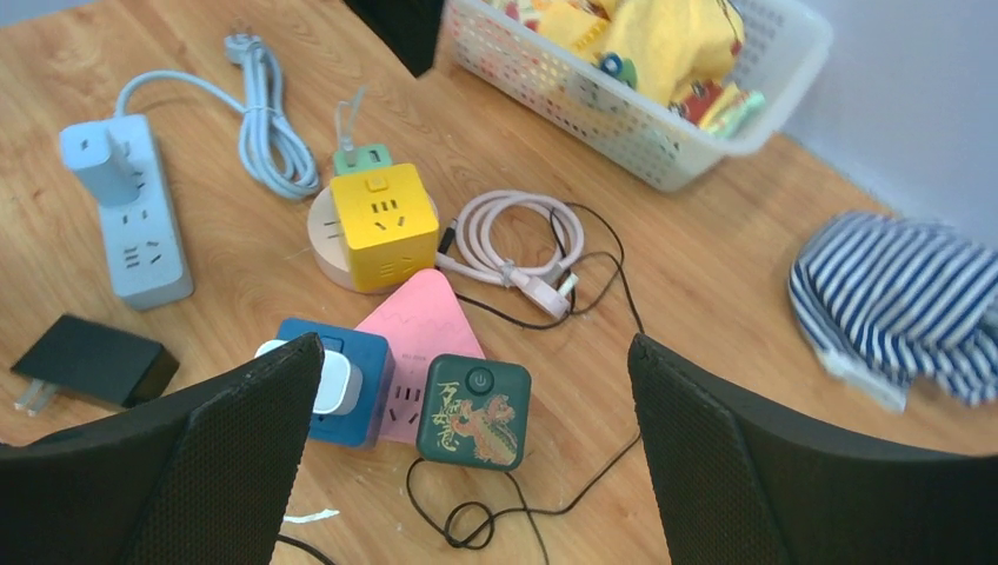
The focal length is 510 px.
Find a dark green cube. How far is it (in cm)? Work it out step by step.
Pixel: (476, 397)
Endpoints: (467, 466), (482, 360)
Size in the image = sqrt((482 - 467)^2 + (466 - 360)^2) = 107 px
Physical size: about 5.5 cm
Distance from the camera = focal length * physical size / size in the image = 510 * 5.5 / 107 = 26.2 cm
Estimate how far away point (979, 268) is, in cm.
35.8
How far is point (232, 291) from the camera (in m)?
0.378
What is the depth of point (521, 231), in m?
0.445
